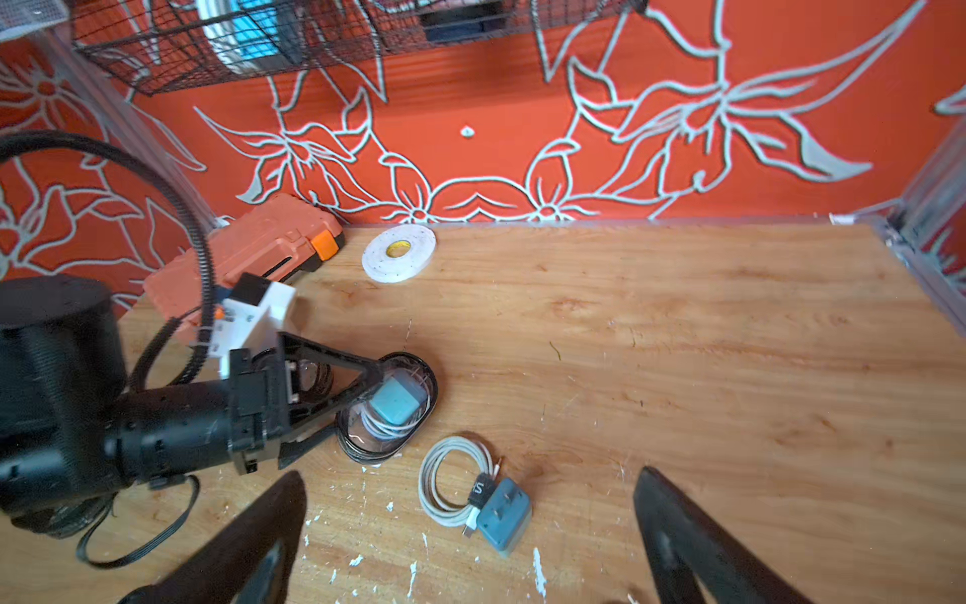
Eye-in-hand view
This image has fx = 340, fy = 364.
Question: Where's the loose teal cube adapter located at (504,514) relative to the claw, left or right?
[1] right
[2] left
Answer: 1

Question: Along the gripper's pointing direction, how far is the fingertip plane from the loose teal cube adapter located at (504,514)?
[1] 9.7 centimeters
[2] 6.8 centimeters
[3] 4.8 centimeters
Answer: 1

